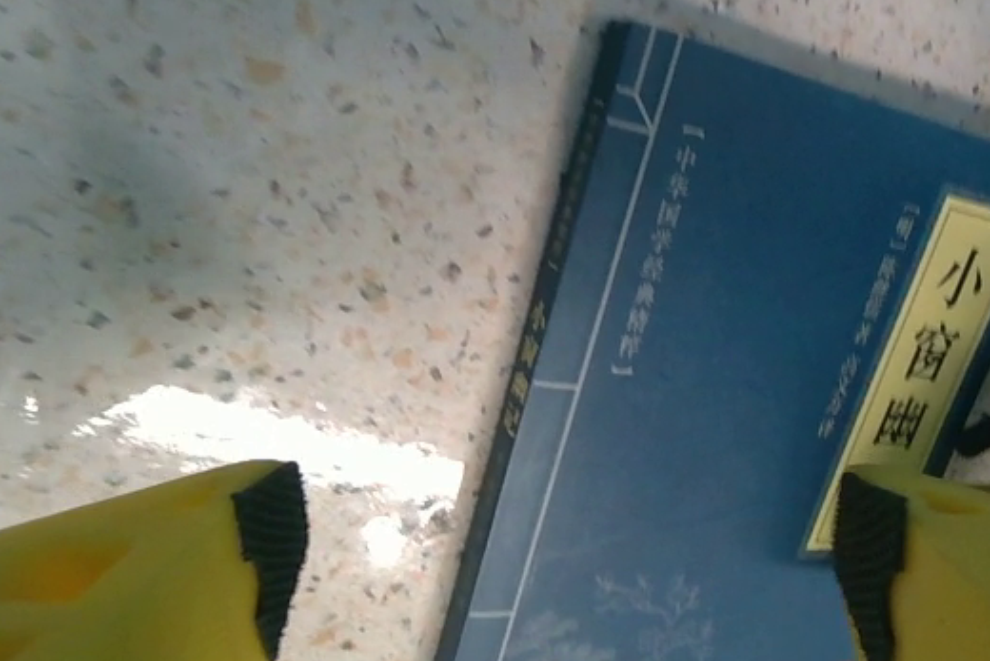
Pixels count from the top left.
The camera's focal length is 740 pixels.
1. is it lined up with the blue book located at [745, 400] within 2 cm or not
No
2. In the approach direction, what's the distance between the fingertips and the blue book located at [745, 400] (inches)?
Roughly 2.2 in
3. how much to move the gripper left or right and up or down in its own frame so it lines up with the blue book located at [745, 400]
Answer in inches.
Right: 1.5 in, then down: 1.2 in
